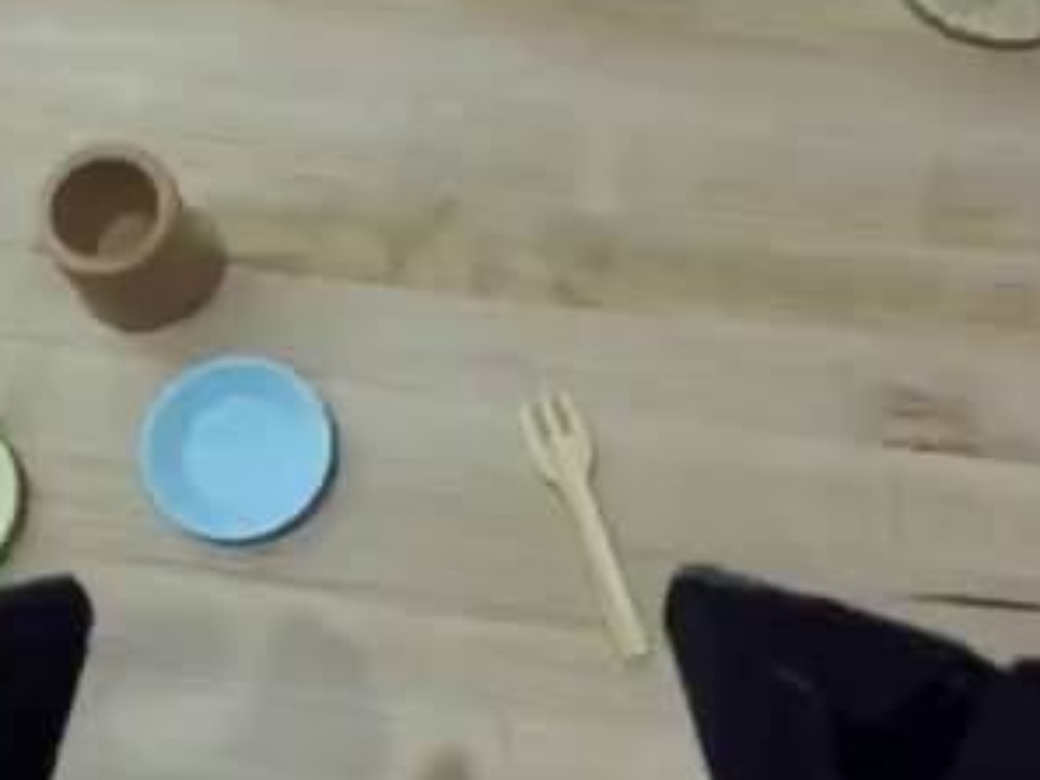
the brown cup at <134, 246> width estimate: 2.1 inches
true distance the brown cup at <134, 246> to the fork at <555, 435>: 7.2 inches
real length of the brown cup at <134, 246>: 3.1 inches
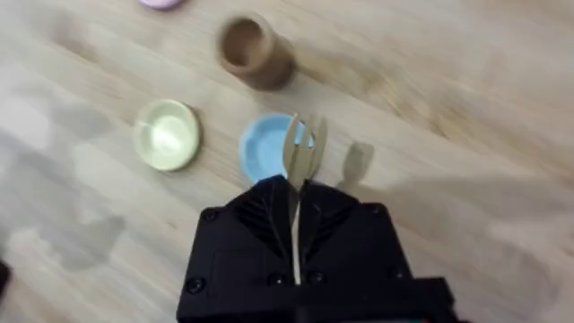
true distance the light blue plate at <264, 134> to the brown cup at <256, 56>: 3.0 inches
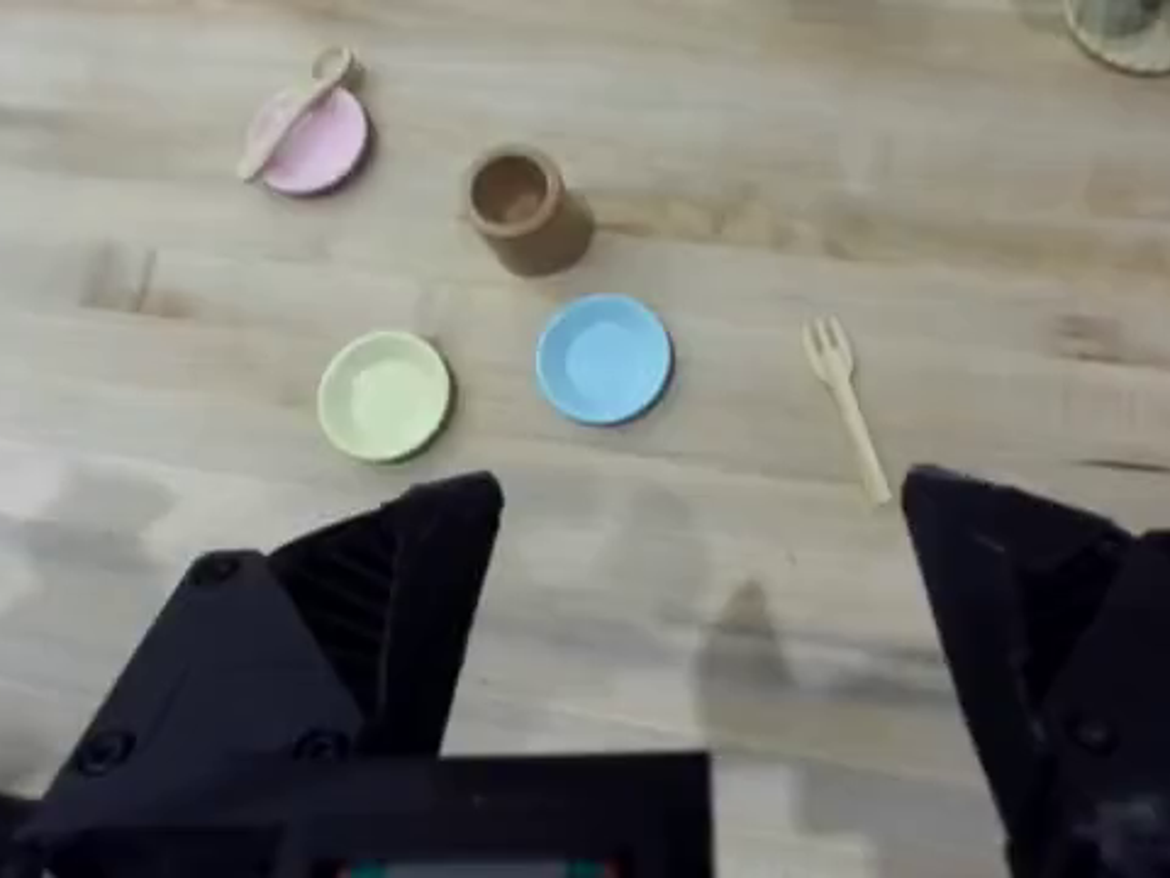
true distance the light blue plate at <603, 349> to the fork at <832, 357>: 5.2 inches
